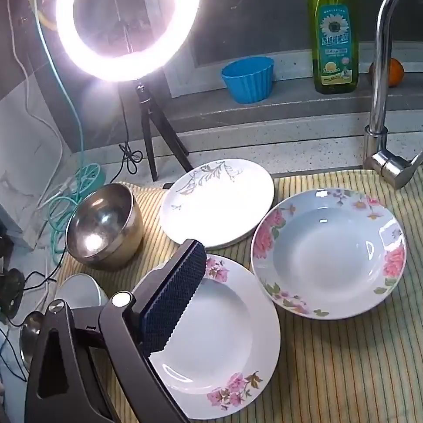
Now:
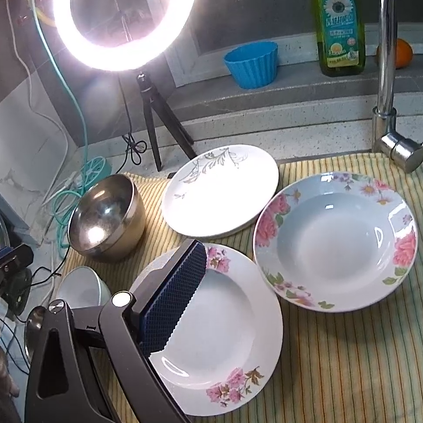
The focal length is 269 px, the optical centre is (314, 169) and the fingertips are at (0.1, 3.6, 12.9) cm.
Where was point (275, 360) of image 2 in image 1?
[273, 365]
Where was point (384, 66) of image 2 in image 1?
[378, 86]
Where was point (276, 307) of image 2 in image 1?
[273, 315]
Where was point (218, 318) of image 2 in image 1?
[217, 326]
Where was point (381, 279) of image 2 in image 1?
[372, 289]
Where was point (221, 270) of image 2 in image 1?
[219, 279]
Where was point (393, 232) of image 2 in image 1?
[383, 246]
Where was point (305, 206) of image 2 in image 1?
[299, 220]
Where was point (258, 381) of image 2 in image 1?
[257, 385]
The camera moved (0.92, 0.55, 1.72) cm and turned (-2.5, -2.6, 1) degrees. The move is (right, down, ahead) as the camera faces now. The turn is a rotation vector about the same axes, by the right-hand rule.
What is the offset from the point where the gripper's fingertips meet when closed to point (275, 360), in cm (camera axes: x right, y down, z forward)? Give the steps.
Same point in image 1: (273, 365)
Lens distortion: large, but it has little effect on this depth
Corrected for the turn = (273, 365) rotated by (2.5, 2.6, -1) degrees = (290, 347)
Disparity in x = 290 - 275 = 15 px
Pixels from centre = 290 - 314 = -24 px
Depth = (focal length * move right - pixels from centre * move ahead) / disparity = (269 * 0.92 - (-24) * 1.72) / 15 = (247.48 - (-41.28)) / 15 = 288.76 / 15 = 19.3 cm
Right of the camera: about -3.5 cm
Down from the camera: about 17.0 cm
From the fingertips = (right, down, depth) - fingertips = (-3.5, 17.0, 19.3) - (0.1, 3.6, 12.9) = (-3.6, 13.4, 6.4) cm
Would closing now pinch that exact spot? no
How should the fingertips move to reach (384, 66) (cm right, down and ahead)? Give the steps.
Same point in image 1: (378, 86)
Lens distortion: too large to triangulate
Depth by eye: about 31.6 cm
Right of the camera: about 8.9 cm
Down from the camera: about -13.0 cm
From the fingertips = (right, down, depth) - fingertips = (8.9, -13.0, 31.6) - (0.1, 3.6, 12.9) = (8.8, -16.6, 18.7) cm
Would closing now pinch that exact spot? no
